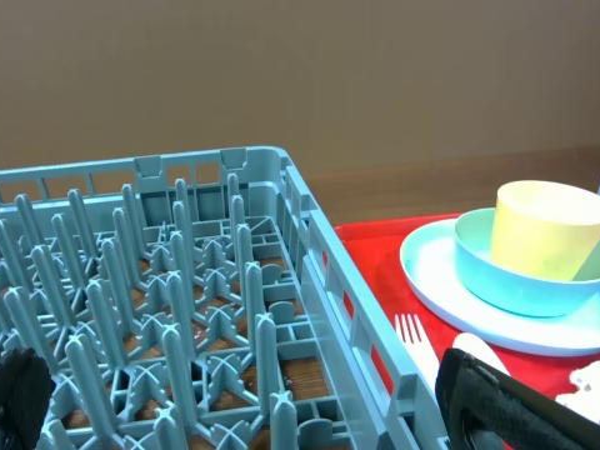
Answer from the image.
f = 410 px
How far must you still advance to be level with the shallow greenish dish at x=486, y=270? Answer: 209 mm
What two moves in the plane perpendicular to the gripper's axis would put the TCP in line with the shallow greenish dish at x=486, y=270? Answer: 199 mm to the right, then 105 mm down
